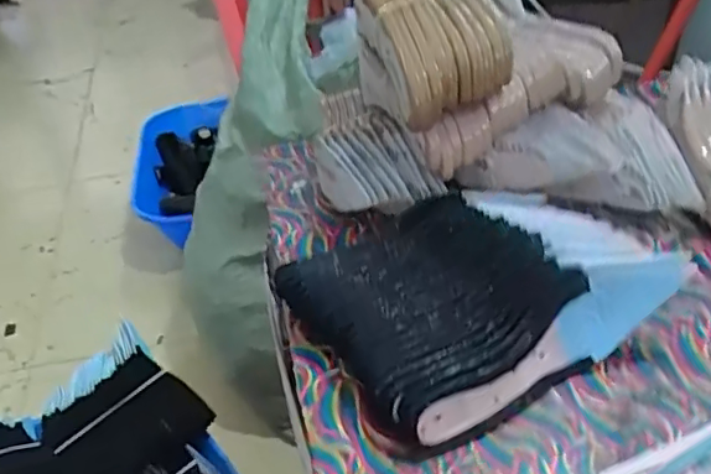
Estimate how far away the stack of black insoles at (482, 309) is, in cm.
54.9
